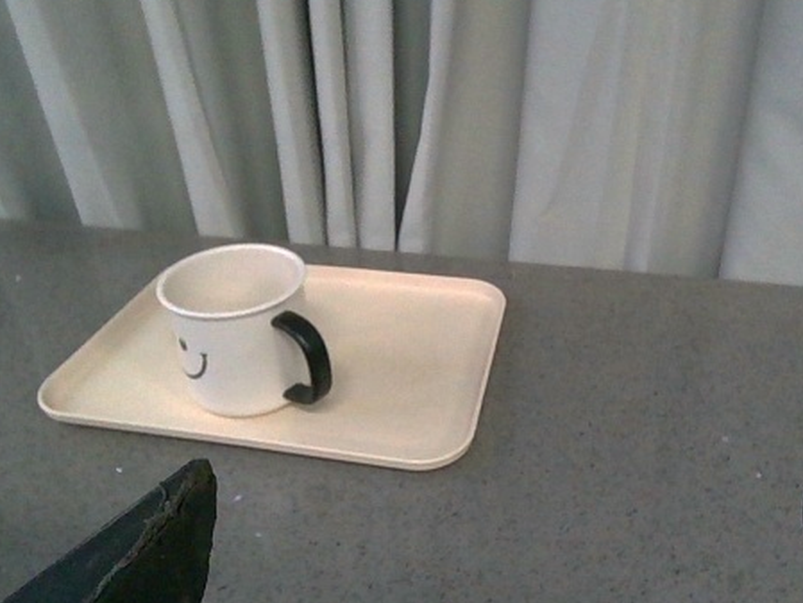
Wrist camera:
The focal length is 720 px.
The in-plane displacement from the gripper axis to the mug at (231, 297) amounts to 16.5 cm to the left and 16.5 cm down.
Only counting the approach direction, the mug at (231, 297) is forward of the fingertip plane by 36.8 cm.
